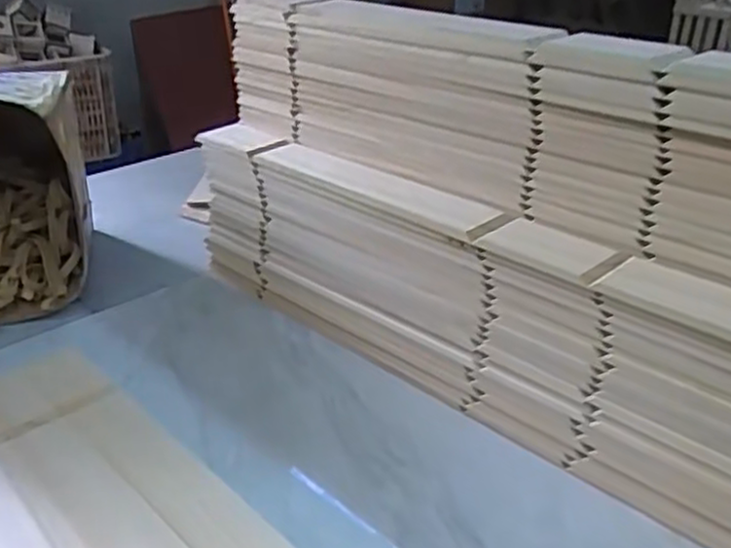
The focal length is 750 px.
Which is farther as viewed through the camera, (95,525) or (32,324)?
(32,324)

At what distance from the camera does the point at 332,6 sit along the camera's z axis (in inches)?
30.51

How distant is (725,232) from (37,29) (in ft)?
6.75

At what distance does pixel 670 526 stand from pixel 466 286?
23.2 cm

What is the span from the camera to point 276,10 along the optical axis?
792mm

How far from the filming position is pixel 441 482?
0.61m

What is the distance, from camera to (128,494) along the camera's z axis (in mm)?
563

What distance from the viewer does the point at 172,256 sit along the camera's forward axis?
38.12 inches

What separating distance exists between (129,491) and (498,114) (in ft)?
1.41

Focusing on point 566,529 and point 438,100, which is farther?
point 438,100

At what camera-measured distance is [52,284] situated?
2.694 feet

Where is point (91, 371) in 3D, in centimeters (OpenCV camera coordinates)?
(-27.7, 9.9, 72.7)

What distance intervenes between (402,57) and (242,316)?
1.070ft

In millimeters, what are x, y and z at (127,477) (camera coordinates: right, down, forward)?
(-191, 164, 582)

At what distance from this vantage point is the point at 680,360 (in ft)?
1.80

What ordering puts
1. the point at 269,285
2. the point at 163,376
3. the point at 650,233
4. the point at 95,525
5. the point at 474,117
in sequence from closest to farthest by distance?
the point at 95,525 → the point at 650,233 → the point at 474,117 → the point at 163,376 → the point at 269,285

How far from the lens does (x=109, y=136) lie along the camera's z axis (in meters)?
2.23

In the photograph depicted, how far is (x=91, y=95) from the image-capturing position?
212.8 centimetres

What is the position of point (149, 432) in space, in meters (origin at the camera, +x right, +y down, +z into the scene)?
(-0.189, 0.139, 0.633)

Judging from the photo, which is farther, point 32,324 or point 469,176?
point 32,324

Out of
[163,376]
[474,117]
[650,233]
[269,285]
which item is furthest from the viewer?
[269,285]

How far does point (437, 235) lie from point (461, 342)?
10.0cm

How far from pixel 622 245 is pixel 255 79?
44.1 centimetres
